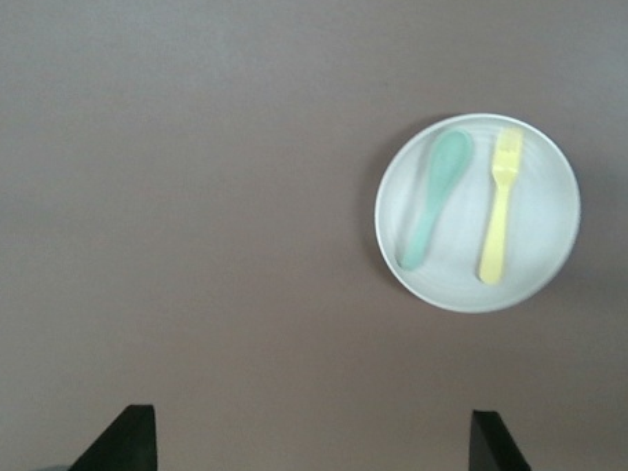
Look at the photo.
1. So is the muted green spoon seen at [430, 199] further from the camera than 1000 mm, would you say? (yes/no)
No.
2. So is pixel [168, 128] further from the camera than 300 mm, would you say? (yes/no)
Yes.
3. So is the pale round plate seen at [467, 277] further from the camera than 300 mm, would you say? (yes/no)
Yes.
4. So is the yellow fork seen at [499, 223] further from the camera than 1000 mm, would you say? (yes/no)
No.
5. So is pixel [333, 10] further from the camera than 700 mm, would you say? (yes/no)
No.
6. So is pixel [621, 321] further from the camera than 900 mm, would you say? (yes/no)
No.
